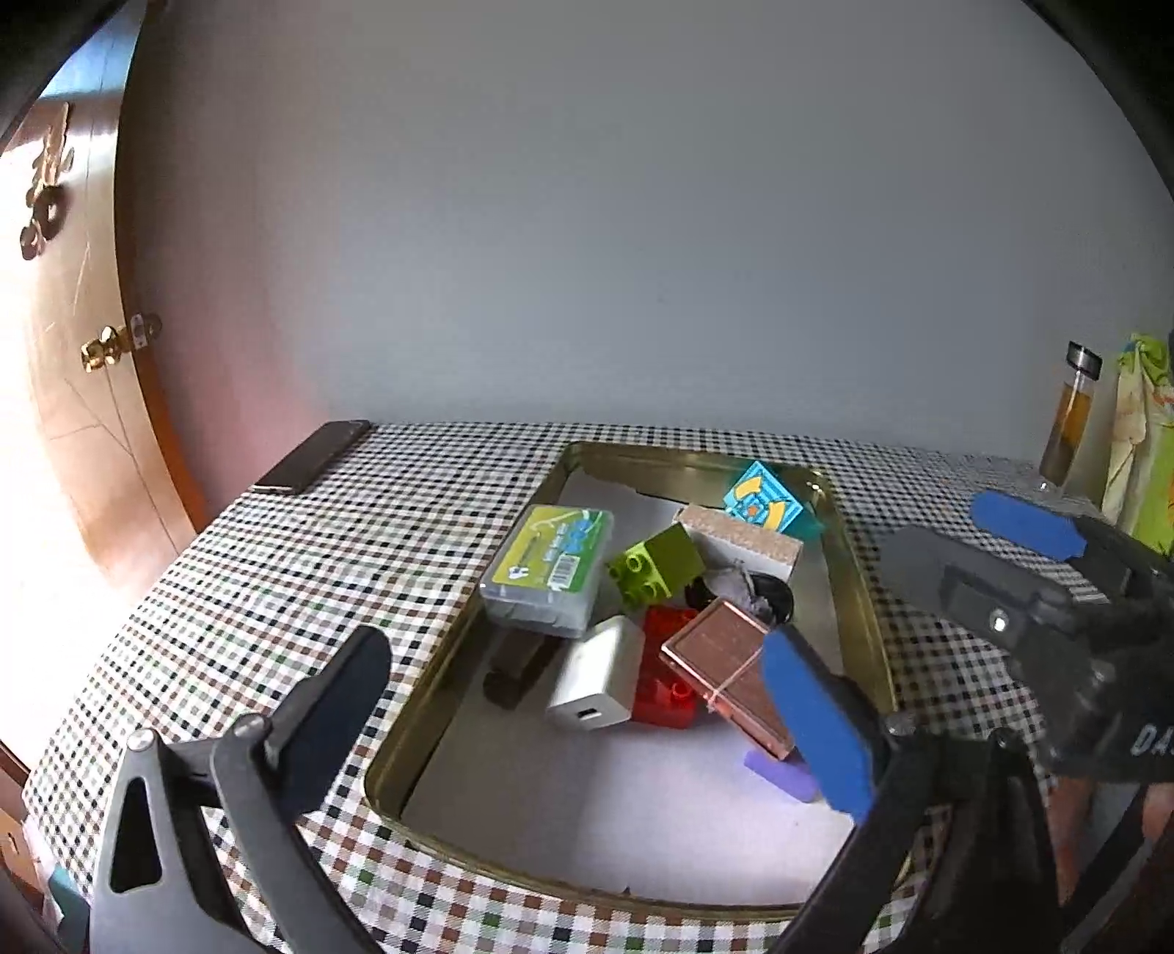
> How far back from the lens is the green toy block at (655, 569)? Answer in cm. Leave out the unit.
21.3
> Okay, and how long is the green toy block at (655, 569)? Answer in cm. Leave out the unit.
4.5
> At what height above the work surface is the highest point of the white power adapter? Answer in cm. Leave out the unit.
3.8
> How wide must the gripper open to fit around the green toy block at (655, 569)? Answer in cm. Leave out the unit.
3.0
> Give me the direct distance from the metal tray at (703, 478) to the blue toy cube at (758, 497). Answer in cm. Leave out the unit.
4.9
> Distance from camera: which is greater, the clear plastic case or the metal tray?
metal tray
